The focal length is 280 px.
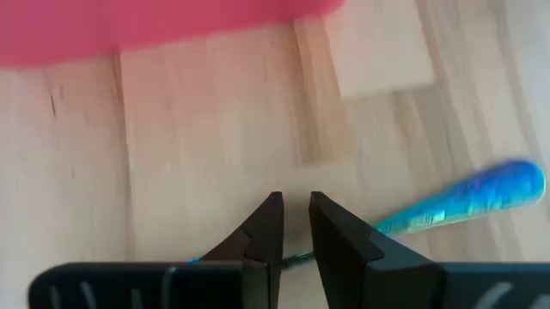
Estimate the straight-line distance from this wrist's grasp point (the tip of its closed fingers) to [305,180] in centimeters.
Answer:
1.4

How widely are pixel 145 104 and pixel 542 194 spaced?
145mm

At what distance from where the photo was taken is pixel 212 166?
0.333 ft

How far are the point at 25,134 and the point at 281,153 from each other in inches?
3.87

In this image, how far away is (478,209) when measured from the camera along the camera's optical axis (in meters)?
0.10

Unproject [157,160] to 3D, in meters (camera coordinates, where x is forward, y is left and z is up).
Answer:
(0.102, 0.042, -0.002)

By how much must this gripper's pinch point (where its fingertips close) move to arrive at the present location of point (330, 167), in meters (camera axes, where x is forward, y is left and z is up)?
(-0.009, -0.010, 0.014)

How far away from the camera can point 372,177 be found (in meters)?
0.10

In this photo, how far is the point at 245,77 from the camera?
0.10 m

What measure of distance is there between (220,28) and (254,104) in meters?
0.03

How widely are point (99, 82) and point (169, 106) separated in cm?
3.0

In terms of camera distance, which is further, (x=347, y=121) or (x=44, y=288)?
(x=347, y=121)

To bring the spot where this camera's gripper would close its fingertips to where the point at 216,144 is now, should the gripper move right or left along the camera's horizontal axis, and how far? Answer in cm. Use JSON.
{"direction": "left", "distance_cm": 3.1}

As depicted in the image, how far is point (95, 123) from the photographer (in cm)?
10.5

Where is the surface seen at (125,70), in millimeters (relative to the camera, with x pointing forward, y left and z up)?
(107, 57, 33)

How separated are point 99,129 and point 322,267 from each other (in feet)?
0.31

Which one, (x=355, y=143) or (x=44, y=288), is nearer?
(x=44, y=288)

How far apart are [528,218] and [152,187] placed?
0.13 metres

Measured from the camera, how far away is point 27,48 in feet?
0.35

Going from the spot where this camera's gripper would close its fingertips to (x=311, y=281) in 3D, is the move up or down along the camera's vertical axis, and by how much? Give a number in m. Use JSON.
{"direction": "down", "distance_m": 0.025}

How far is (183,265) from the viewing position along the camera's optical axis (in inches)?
1.40

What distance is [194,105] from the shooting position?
0.10 meters

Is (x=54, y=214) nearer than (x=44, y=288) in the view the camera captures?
No

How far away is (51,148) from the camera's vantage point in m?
0.10

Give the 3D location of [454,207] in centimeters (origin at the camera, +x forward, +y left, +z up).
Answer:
(9.5, -6.2, -1.8)
